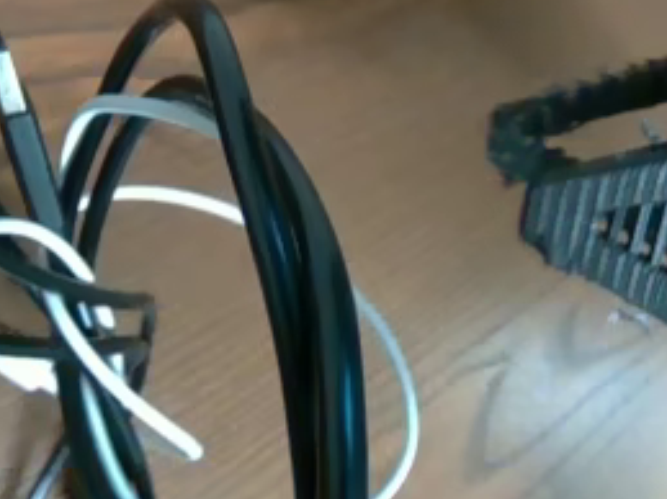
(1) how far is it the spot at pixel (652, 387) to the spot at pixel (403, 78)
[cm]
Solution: Best guess: 28.1cm.
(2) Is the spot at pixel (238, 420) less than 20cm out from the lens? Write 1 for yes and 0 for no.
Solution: 0
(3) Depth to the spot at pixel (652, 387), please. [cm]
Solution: Looks like 53.1cm.
